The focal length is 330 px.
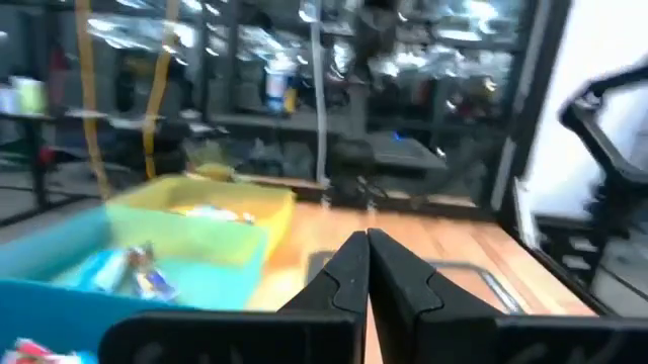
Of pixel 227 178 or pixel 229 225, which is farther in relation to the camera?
pixel 227 178

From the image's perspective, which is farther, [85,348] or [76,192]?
[76,192]

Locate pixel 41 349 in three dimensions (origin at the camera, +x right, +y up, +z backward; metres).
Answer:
(-0.233, -0.133, -0.265)

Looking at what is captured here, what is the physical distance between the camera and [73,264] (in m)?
0.42

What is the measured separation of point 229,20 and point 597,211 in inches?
44.23

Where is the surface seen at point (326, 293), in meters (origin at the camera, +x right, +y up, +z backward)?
(0.000, -0.021, -0.062)

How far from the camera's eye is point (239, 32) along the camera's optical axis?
3.387 ft

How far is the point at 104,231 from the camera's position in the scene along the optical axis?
1.554ft

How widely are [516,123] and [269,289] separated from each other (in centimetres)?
60.7

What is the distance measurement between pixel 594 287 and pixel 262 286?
1.711 ft

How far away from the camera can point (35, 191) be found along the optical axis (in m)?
2.61

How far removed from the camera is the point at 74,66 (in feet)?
9.96

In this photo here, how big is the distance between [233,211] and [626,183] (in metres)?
0.81

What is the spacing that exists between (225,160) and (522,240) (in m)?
0.66

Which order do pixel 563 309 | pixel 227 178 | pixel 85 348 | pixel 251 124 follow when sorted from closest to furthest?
pixel 85 348 < pixel 563 309 < pixel 227 178 < pixel 251 124

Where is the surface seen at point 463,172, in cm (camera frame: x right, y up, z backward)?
(30.2, 2.9, -72.4)

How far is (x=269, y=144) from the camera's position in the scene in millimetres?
1153

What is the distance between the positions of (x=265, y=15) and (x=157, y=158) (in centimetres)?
138.5

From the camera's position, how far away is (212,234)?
1.524 ft

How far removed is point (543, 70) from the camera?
0.65 m

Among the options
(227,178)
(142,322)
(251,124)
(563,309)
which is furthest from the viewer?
(251,124)

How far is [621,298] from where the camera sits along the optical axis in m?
0.50

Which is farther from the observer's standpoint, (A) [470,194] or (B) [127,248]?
(A) [470,194]
